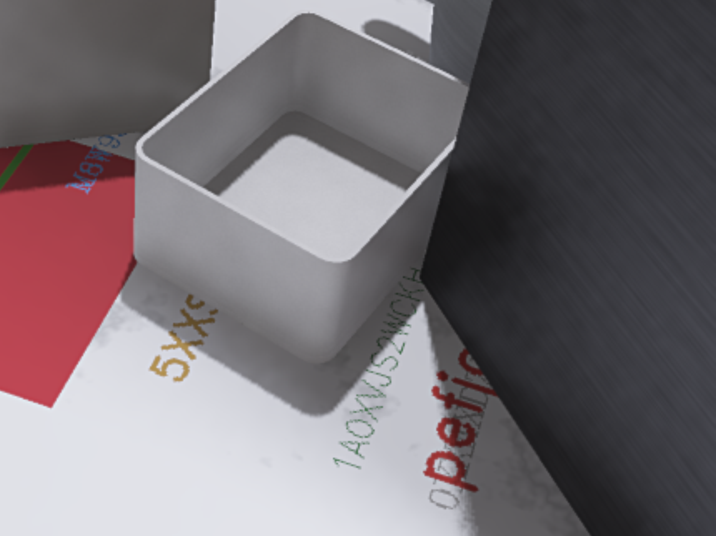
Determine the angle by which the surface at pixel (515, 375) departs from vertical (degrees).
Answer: 0
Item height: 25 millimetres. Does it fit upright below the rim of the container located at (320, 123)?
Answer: Yes
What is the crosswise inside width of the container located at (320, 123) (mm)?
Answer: 71
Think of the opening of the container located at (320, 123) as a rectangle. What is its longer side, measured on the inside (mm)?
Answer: 91
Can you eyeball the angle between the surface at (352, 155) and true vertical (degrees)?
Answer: 90
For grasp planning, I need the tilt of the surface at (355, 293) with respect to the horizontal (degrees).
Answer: 90
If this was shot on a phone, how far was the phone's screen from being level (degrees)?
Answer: 43
